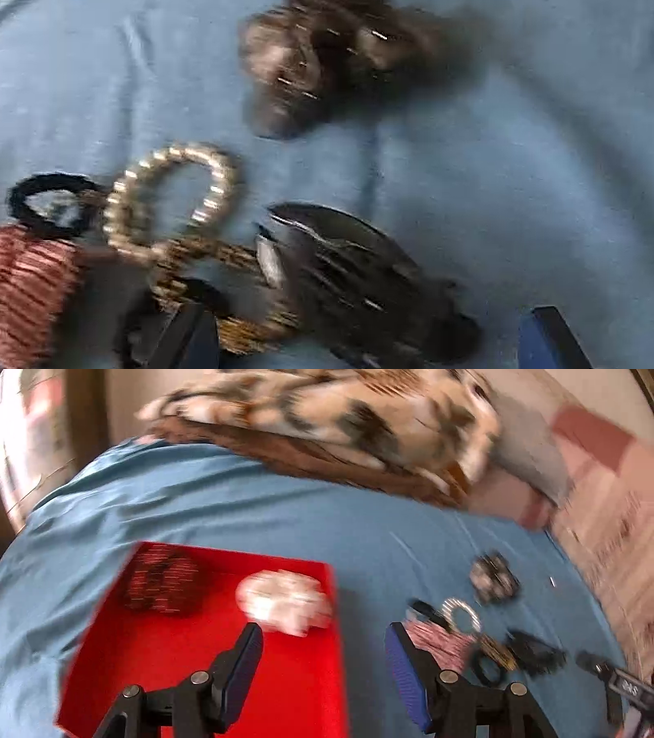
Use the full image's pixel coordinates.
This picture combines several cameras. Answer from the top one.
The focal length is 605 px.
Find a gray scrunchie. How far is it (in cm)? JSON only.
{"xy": [339, 54], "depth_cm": 27.0}
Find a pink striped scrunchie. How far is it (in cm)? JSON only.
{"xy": [5, 300], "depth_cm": 22.2}
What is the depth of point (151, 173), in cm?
29.9
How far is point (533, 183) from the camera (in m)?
0.24
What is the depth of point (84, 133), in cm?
33.7
